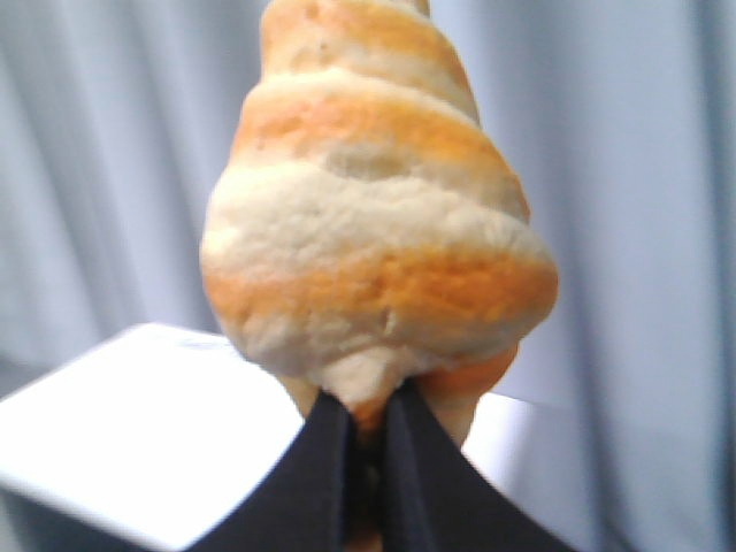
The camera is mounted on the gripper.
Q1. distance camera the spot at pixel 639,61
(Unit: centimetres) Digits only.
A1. 40.6

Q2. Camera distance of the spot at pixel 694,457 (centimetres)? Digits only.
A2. 47.2

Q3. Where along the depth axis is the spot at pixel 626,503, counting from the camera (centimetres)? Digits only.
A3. 52.4

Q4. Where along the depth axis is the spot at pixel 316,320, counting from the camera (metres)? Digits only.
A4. 0.104

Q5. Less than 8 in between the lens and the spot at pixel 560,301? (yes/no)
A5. No.

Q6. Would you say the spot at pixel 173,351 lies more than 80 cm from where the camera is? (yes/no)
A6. No.

